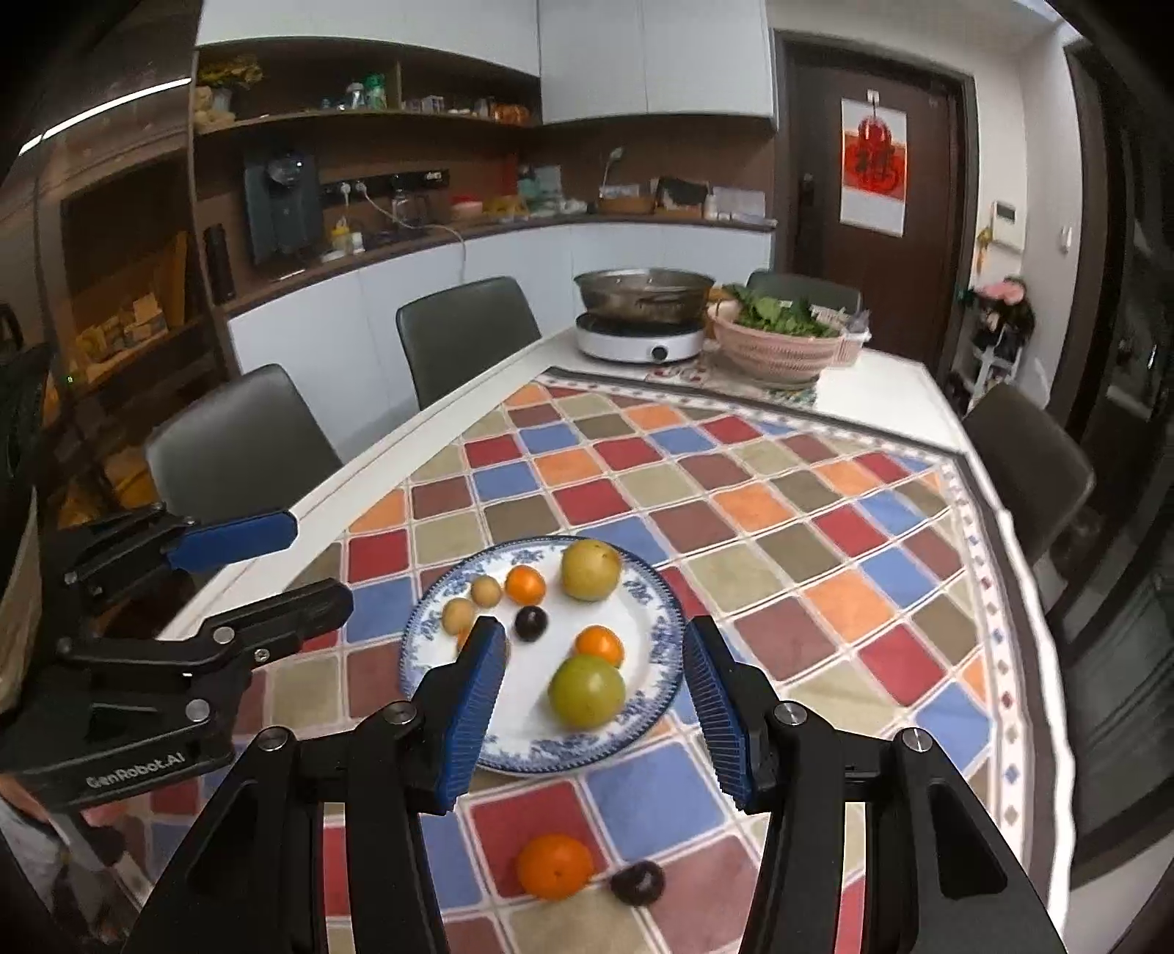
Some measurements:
the large yellow-green fruit at column 588, row 561 grip opening = 4.5 cm
3D dist the green fruit at column 588, row 690 to the large yellow-green fruit at column 588, row 561 = 11.1 cm
the large yellow-green fruit at column 588, row 561 vs the plate at column 527, row 740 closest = the plate
